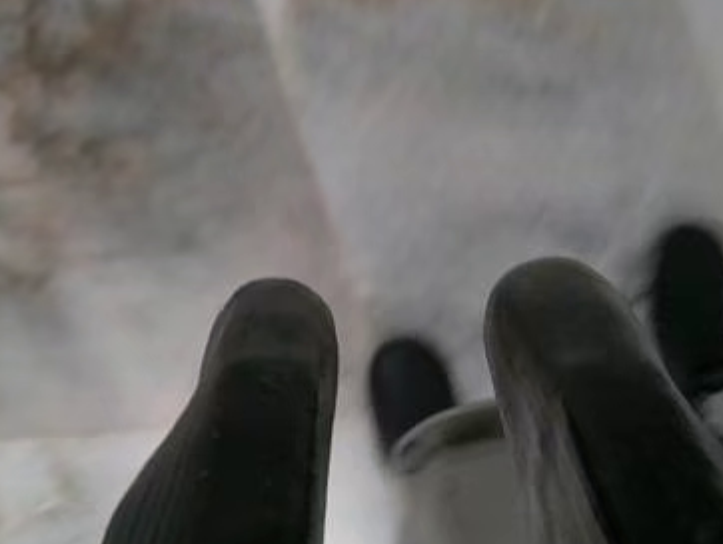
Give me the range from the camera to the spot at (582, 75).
About 629 mm.
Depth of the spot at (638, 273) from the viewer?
About 638 mm.
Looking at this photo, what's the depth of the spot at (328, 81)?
About 621 mm.
